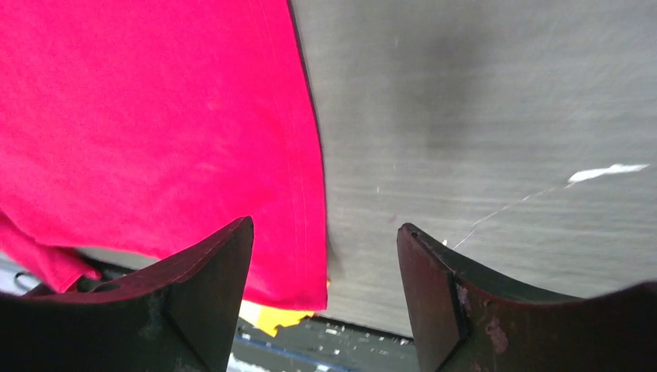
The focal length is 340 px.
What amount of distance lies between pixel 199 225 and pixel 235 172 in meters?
0.077

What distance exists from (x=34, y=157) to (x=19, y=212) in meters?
0.128

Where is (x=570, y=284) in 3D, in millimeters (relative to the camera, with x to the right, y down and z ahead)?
(136, 55, 188)

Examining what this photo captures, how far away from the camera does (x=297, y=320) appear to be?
26.4cm

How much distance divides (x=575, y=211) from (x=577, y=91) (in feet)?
0.203

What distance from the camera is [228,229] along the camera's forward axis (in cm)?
12.4

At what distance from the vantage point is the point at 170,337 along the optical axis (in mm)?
71

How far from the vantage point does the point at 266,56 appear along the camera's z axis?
0.190 meters

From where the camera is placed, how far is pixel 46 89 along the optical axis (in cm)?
28.3

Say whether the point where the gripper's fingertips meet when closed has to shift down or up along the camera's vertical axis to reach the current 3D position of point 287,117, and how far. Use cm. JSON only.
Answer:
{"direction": "up", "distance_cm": 5.9}

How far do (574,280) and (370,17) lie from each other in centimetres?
18.0

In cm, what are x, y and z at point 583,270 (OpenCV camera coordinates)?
(13.8, 4.5, 18.1)

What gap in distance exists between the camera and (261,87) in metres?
0.201

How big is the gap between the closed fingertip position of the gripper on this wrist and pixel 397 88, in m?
0.080

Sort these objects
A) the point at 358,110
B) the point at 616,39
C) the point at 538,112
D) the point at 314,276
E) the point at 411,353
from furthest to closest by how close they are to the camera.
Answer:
the point at 411,353, the point at 314,276, the point at 358,110, the point at 538,112, the point at 616,39

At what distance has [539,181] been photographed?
16.7 centimetres

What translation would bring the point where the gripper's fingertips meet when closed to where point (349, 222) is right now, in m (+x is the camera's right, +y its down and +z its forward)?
(0.016, 0.007, 0.081)

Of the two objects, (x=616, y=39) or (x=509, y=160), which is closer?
(x=616, y=39)

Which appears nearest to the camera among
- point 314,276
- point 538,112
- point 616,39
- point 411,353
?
point 616,39

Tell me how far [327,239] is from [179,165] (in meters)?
0.132

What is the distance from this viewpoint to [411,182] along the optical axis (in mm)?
196

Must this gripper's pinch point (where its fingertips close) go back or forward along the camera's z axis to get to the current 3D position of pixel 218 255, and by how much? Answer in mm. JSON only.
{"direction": "back", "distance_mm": 49}

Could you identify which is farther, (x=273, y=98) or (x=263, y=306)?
(x=263, y=306)

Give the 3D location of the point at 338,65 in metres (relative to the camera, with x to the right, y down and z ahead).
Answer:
(0.004, -0.065, 0.178)

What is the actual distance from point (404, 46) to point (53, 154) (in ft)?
1.182

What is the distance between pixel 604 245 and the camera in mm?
170

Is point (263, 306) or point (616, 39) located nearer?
point (616, 39)
